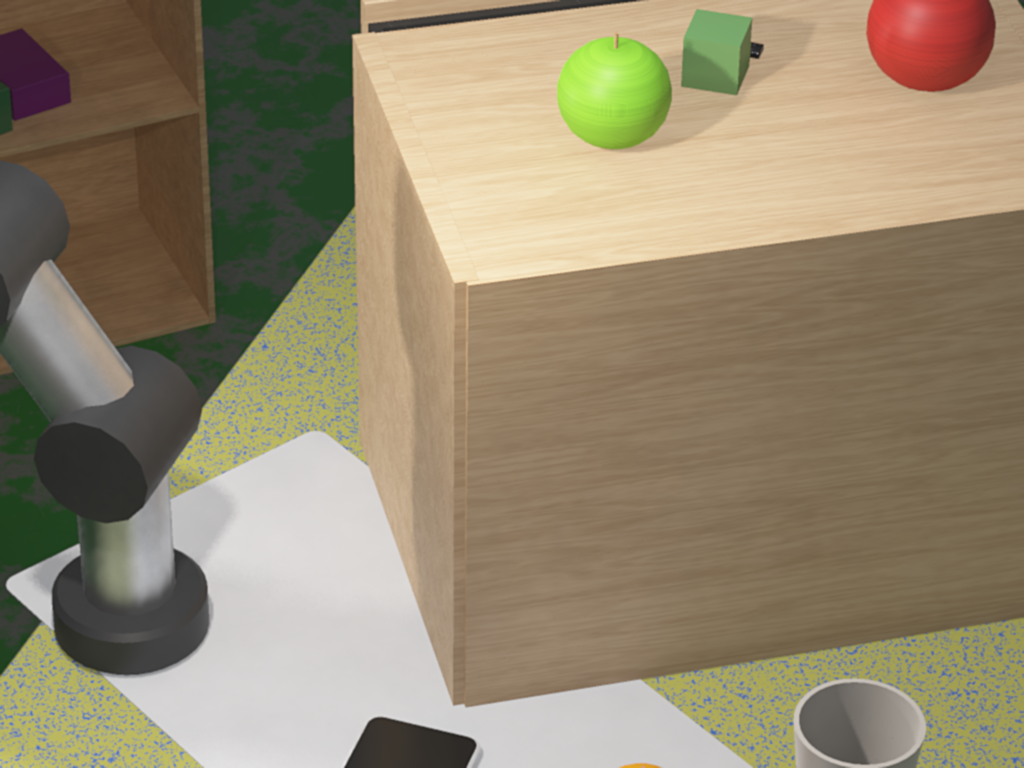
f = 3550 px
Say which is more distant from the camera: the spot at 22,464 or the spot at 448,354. The spot at 22,464.
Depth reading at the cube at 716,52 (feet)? 7.2 ft.
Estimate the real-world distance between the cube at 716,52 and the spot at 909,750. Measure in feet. 1.5 ft.
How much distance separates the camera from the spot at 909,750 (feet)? 6.8 ft.
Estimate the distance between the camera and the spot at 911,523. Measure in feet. 7.3 ft.
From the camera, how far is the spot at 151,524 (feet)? 7.2 ft.
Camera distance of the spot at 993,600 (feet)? 7.5 ft.
